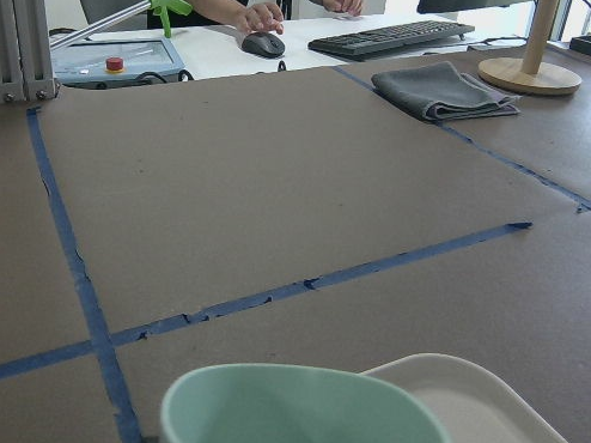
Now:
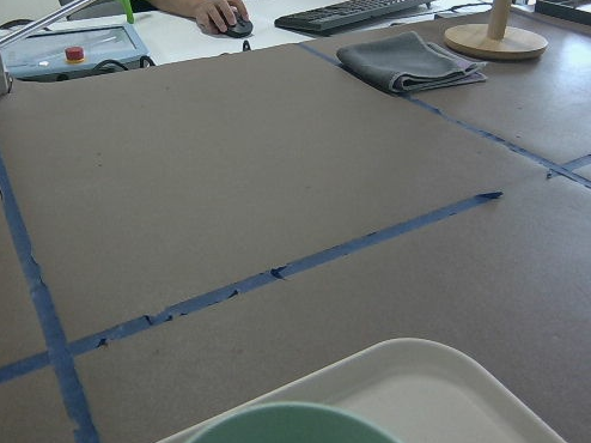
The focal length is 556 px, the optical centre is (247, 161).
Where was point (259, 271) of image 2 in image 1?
[292, 281]
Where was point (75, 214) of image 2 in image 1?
[118, 215]
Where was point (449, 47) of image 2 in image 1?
[482, 79]
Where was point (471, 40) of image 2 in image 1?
[506, 73]
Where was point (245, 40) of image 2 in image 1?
[281, 60]
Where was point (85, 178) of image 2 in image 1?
[127, 182]
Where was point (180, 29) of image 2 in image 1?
[215, 46]
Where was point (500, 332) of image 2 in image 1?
[526, 356]
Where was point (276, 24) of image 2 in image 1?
[310, 47]
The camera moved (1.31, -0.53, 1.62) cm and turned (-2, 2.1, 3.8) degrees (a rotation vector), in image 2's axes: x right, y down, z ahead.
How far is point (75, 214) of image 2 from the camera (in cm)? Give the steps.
In image 1: (118, 215)
Lens distortion: small
Without the rotation = (118, 215) rotated by (2, -2.1, -3.8) degrees = (100, 205)
Disparity in x = 100 − 75 = 25 px
Pixels from centre = 100 − 247 = -147 px
Depth = (focal length × move right − pixels from centre × move ahead) / disparity = (556 × 1.31 − (-147) × 1.62) / 25 = (728.36 − (-238.14)) / 25 = 966.5 / 25 = 38.7 cm
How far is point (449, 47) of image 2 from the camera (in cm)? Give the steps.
In image 1: (482, 79)
Lens distortion: small
Without the rotation = (482, 79) rotated by (2, -2.1, -3.8) degrees = (453, 46)
Disparity in x = 453 − 449 = 4 px, too small to triangulate
Estimated depth ≈ 74.4 cm
